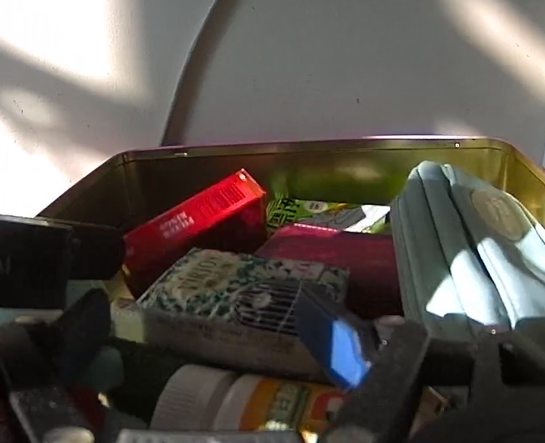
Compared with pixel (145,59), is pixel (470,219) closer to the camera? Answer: yes
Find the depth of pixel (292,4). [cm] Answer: It's 33.4 cm away.
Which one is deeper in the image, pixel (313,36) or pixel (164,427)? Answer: Pixel (313,36) lies farther out.
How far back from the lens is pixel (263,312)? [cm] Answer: Its depth is about 17.4 cm.
